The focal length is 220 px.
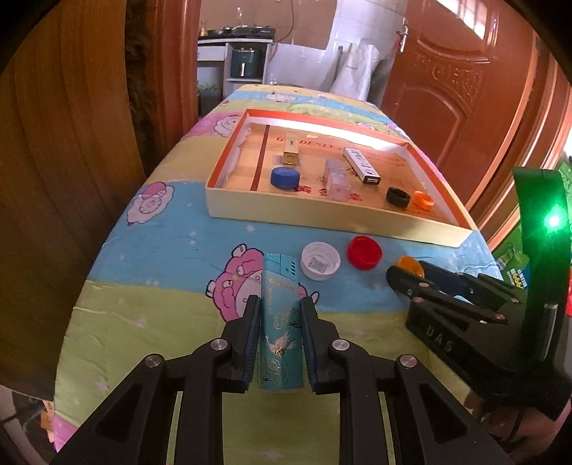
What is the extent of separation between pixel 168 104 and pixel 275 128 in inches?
7.17

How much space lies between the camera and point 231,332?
0.09 meters

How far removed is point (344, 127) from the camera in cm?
32.9

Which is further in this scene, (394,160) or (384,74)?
(384,74)

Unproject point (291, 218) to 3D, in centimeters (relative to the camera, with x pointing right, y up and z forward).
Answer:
(0.8, 2.3, 19.3)

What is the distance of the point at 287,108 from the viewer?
1.436ft

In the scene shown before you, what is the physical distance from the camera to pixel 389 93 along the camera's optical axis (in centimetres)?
90.8

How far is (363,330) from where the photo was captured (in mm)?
146

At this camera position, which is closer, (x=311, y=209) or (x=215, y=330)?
(x=215, y=330)

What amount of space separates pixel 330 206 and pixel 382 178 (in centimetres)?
15.5

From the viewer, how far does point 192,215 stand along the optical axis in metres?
0.19

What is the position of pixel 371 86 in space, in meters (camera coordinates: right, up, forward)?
(0.690, 1.225, 1.278)

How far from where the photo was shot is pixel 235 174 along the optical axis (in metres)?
0.23

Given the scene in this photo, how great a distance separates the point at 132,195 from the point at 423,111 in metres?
1.07

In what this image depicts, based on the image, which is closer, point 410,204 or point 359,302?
point 359,302

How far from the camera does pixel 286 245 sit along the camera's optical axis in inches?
7.34

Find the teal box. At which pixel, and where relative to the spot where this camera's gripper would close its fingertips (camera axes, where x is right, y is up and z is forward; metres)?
(280,322), offset (-0.001, -0.007, -0.016)

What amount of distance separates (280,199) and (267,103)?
0.42 metres
